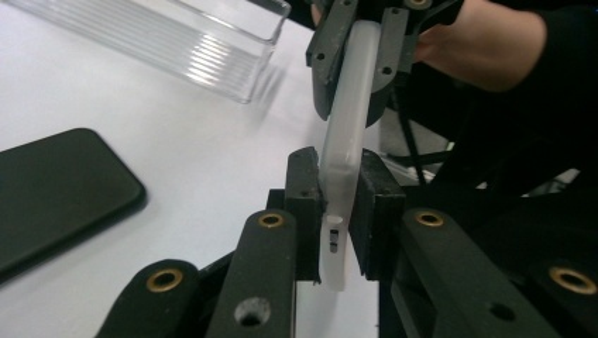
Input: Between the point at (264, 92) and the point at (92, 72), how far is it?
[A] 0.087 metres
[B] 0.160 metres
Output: [B]
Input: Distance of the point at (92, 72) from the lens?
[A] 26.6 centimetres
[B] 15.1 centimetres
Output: [A]
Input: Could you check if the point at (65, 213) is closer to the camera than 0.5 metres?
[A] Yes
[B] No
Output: [A]
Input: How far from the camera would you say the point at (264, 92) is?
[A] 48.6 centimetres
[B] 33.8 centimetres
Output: [B]
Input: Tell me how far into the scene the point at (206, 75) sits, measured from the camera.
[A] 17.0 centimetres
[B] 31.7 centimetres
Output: [B]
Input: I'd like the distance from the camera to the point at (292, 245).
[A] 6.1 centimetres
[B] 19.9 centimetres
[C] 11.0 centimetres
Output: [A]
